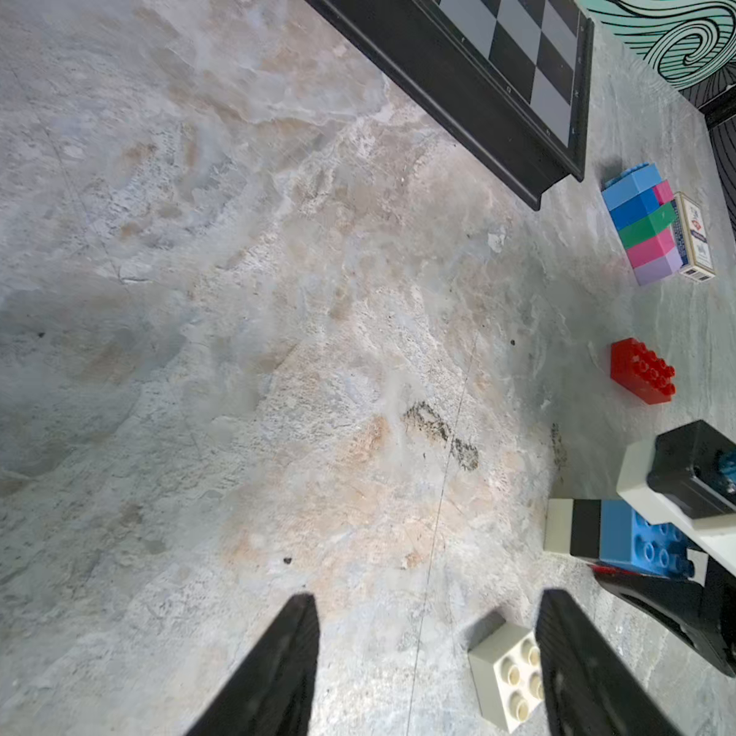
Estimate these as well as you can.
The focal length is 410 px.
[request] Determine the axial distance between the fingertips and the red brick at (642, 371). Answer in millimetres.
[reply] Approximately 246 mm.
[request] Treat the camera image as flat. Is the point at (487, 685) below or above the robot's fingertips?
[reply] In the camera image, the point at (487, 685) is below the robot's fingertips.
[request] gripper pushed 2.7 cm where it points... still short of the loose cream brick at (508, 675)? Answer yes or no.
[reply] yes
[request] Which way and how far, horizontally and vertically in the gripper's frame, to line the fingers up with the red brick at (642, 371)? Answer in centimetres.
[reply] The in-plane displacement from the gripper axis to the red brick at (642, 371) amounts to 18.1 cm right and 6.5 cm down.
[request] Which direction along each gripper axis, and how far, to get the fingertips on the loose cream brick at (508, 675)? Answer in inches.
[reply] Move the gripper 1.6 in right, 4.8 in down and 2.1 in forward.
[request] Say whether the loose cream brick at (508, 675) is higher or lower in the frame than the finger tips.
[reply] The loose cream brick at (508, 675) is lower in the frame.
